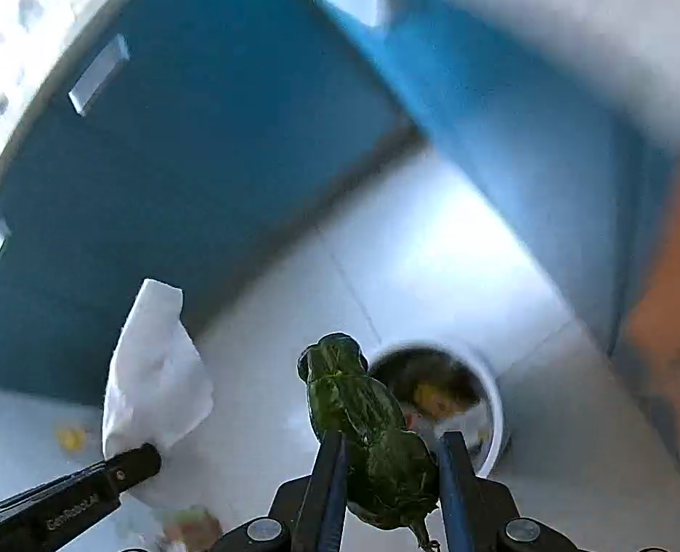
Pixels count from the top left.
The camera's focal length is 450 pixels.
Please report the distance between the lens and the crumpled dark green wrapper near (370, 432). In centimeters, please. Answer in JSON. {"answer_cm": 12.2}
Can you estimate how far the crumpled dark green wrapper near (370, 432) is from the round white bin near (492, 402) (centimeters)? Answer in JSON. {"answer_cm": 43.3}
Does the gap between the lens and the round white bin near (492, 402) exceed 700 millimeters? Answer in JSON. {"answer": false}
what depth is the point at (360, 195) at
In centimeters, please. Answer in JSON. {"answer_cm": 102.0}
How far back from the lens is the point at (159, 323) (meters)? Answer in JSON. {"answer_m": 0.236}
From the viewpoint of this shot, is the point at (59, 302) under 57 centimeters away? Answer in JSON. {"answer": false}
